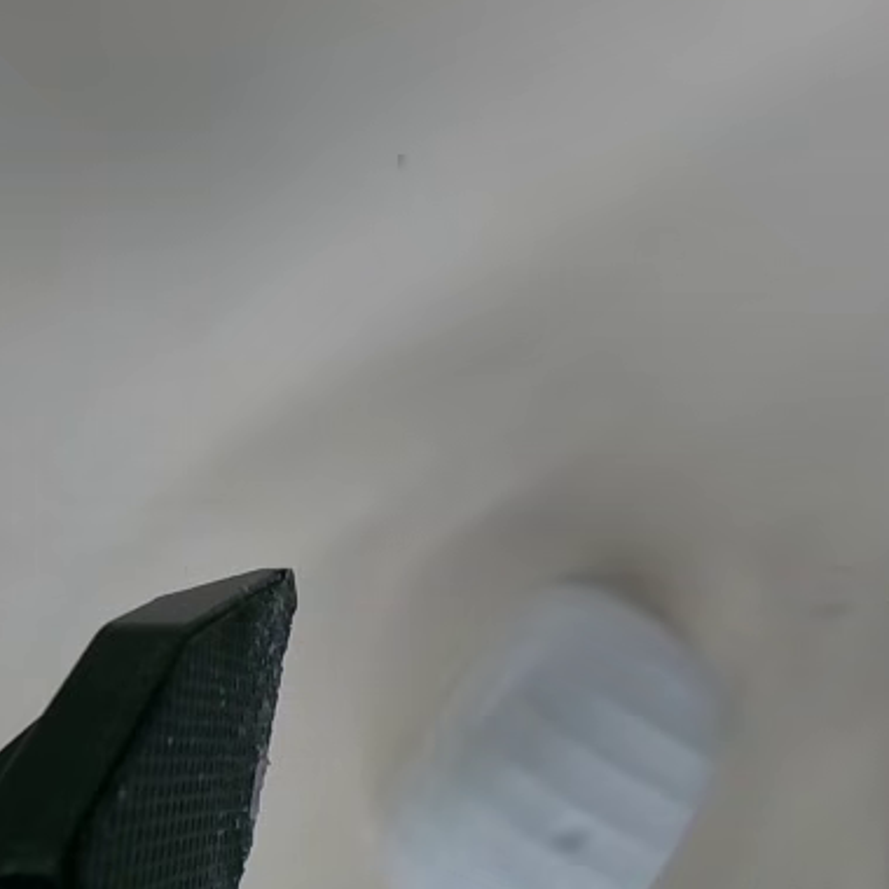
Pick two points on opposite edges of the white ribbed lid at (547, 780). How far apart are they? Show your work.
Real span ≈ 4.3 cm
Edge pixels: (448, 709), (666, 866)
Span in pixels = √((666 − 448)² + (866 − 709)²) = 269 px
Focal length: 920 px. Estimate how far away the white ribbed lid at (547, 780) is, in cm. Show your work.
Distance = focal length × real span / span in pixels = 920 × 4.3 / 269 = 14.7 cm
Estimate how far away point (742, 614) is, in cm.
15.1
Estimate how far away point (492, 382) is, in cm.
14.8
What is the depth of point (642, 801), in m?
0.147
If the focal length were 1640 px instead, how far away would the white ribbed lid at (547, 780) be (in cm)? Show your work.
Distance = focal length × real span / span in pixels = 1640 × 4.3 / 269 = 26.2 cm
